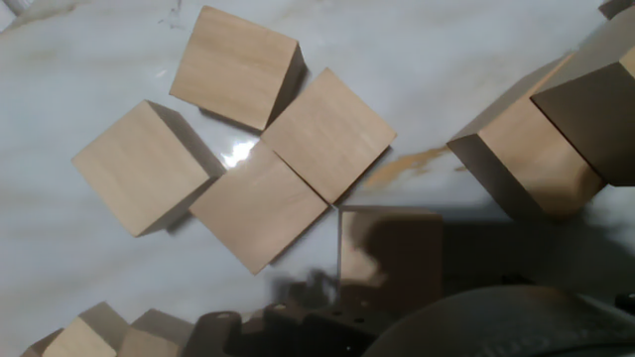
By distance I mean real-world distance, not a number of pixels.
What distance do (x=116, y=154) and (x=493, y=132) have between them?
182 mm

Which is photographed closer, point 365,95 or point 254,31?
point 254,31

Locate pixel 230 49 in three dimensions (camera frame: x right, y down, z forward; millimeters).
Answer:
(-46, -65, 221)

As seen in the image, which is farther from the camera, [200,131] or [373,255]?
[200,131]

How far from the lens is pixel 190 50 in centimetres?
22.2

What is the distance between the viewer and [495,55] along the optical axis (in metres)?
0.270

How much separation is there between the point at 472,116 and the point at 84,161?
214mm

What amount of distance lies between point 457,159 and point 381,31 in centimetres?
8.9

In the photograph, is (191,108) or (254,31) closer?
(254,31)

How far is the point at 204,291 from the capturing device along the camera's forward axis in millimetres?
268

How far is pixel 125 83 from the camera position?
268 millimetres

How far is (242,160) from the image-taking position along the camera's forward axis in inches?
8.69

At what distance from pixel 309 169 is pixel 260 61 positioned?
0.058 metres

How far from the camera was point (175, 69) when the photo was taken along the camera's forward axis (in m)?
0.269

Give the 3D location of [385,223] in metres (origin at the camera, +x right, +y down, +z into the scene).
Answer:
(0.030, 0.021, 0.221)

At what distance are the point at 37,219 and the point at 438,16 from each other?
268 millimetres

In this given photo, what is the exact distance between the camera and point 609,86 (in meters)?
0.165

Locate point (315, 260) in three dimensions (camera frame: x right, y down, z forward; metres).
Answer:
(-0.005, 0.048, 0.269)

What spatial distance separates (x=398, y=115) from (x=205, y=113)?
11.5 cm

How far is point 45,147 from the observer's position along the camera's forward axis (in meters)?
0.268

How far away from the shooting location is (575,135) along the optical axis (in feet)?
0.668
